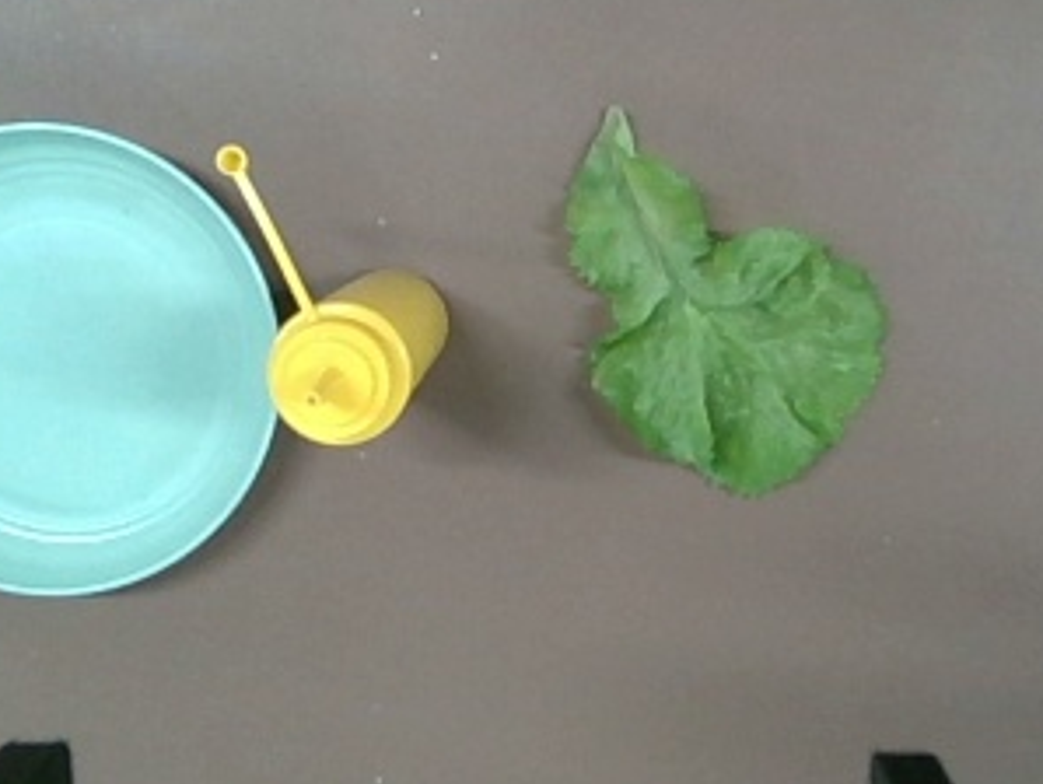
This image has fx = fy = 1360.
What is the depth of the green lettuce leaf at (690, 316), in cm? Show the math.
Physical size ≈ 14.2 cm
Edge pixels: (571, 239), (850, 420)
Size in the image = √((850 - 571)² + (420 - 239)²) = 333 px
Depth = focal length · physical size / size in the image = 1360 · 14.2 / 333 = 58.0 cm
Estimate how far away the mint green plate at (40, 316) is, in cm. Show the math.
Physical size ≈ 19.7 cm
Edge pixels: (42, 124), (42, 593)
Size in the image = 593 - 124 = 469 px
Depth = focal length · physical size / size in the image = 1360 · 19.7 / 469 = 57.1 cm
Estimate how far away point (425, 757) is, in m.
0.60
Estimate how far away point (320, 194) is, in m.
0.58
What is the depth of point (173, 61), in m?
0.57
